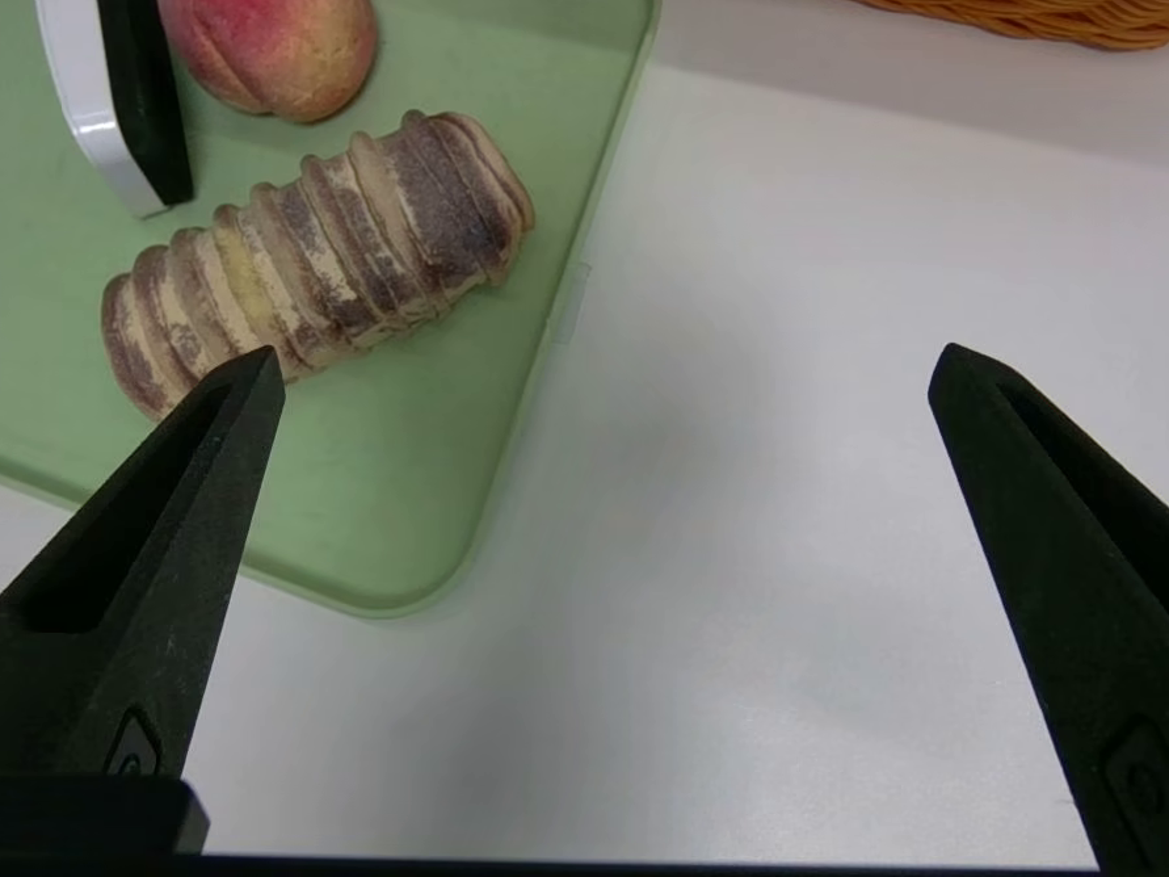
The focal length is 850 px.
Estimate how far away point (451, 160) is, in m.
0.278
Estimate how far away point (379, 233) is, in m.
0.274
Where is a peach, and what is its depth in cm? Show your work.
Pixel: (264, 1)
Edge pixels: (164, 26), (375, 26)
Span in pixels = 375 - 164 = 211 px
Real span ≈ 7.2 cm
Depth = focal length · real span / span in pixels = 850 · 7.2 / 211 = 29.0 cm
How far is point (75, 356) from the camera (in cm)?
32.5
